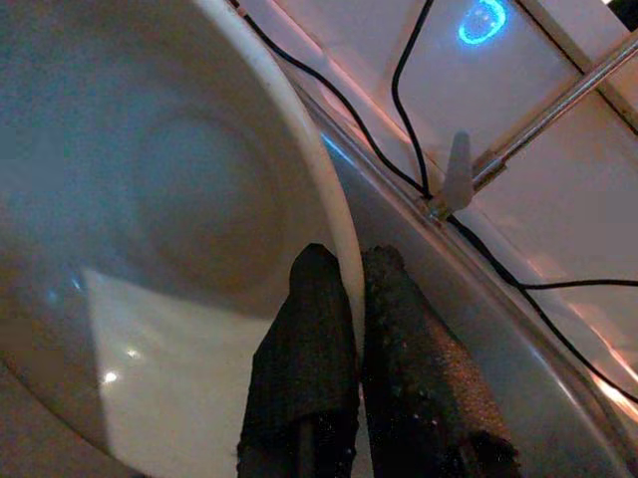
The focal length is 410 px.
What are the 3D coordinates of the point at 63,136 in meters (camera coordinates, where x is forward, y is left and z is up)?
(0.127, 0.082, 0.032)

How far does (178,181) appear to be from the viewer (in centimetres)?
12.9

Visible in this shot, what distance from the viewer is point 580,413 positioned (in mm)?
353

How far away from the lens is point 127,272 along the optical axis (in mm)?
149

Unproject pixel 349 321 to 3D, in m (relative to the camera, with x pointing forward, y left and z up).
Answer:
(0.069, -0.006, -0.015)

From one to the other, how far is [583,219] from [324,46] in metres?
0.338

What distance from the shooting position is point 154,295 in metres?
0.149

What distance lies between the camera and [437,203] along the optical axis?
1.289 feet

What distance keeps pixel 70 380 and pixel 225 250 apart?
0.239ft

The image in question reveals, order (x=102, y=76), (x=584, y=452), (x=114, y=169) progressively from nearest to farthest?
(x=102, y=76), (x=114, y=169), (x=584, y=452)

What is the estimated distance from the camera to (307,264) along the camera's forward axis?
0.080 m

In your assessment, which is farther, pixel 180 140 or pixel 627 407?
pixel 627 407

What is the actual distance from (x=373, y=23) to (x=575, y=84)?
0.655 ft

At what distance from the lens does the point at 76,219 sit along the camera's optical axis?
0.141m

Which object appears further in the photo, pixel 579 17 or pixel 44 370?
pixel 579 17

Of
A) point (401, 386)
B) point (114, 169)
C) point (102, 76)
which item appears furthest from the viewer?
point (114, 169)

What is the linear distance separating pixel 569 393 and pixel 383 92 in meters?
0.345

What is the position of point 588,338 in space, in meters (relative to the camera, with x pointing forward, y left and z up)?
(0.468, -0.323, -0.123)

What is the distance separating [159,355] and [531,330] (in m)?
0.372

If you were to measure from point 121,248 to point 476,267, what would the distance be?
34.3 centimetres

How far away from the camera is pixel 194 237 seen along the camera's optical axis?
137 millimetres

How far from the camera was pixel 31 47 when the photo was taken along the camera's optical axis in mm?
108
